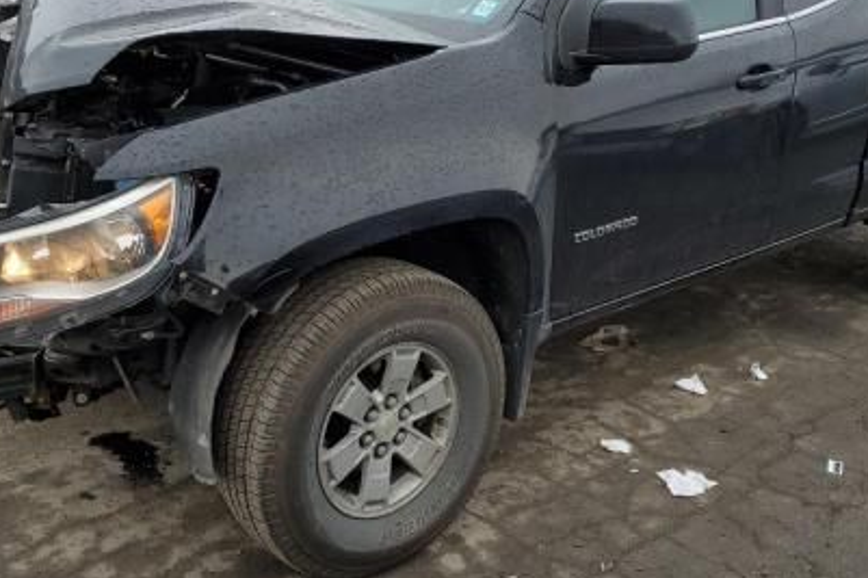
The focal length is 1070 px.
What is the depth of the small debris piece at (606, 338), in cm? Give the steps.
Edges: (581, 344), (631, 332)
Real size ~ 21.6 cm
Apparent size = sqrt((631 - 581)**2 + (344 - 332)**2) = 51 px
Distance = focal length * real size / apparent size = 1070 * 21.6 / 51 = 453.2 cm
